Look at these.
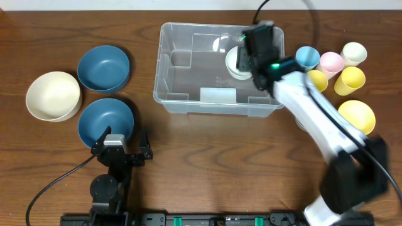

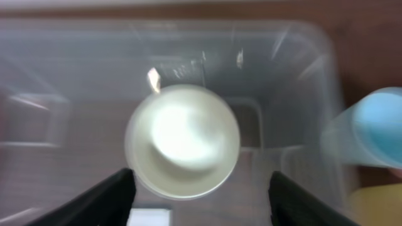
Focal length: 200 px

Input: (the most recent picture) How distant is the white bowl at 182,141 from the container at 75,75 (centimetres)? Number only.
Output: 14.3
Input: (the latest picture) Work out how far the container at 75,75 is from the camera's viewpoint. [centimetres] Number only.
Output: 23.0
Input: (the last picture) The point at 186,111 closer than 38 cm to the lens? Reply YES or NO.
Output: YES
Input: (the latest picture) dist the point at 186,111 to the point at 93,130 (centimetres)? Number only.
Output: 13.7
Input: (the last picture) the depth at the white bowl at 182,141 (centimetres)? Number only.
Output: 22.9
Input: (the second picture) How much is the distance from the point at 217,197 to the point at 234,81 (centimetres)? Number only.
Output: 14.2
